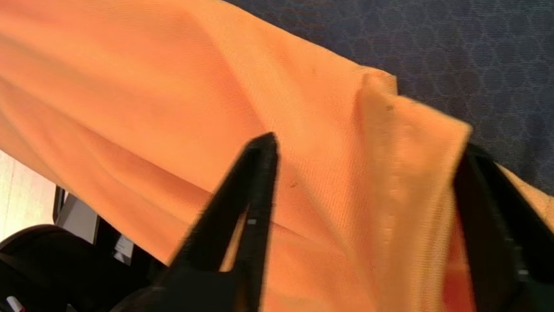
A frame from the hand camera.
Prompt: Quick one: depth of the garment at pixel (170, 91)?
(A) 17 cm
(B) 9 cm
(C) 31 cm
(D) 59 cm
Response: (A) 17 cm

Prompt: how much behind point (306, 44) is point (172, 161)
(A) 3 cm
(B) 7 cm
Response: (A) 3 cm

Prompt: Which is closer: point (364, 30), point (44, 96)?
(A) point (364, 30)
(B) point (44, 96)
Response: (A) point (364, 30)

